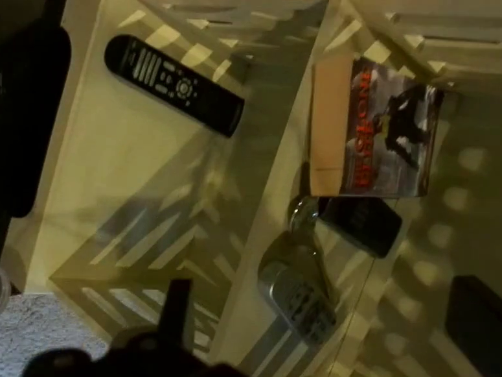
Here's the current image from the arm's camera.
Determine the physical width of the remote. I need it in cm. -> 5.3 cm
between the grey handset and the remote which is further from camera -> the remote
